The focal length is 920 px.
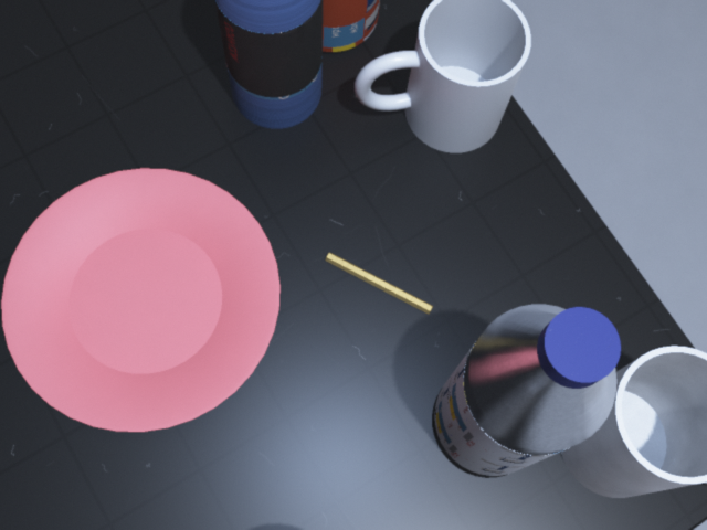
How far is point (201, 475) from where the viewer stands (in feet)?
1.755

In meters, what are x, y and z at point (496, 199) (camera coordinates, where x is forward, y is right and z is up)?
(0.595, 0.093, 0.043)

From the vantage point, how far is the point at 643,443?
1.792ft

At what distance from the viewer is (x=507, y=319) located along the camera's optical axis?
0.411m

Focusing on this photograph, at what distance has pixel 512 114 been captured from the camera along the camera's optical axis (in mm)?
615

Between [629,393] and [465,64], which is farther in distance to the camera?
[465,64]

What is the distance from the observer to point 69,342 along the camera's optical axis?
0.549 meters

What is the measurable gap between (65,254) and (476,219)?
257 millimetres

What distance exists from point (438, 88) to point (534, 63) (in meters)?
0.844

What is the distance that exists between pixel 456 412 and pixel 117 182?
0.855ft

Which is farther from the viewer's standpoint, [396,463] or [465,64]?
[465,64]

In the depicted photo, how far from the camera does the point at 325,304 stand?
0.569 m

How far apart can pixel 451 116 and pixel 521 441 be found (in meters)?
0.230

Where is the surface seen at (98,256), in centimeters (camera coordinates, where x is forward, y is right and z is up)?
(56.8, -15.7, 0.5)

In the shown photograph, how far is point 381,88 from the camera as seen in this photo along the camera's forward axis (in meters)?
0.616

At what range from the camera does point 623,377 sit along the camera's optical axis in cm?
45.0

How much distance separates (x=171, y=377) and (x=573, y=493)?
0.813 feet

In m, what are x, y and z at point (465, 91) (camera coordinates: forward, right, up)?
(0.525, 0.064, 0.100)

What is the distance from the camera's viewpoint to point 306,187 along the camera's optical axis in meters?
0.592

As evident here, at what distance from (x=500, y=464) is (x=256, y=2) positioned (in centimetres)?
26.8
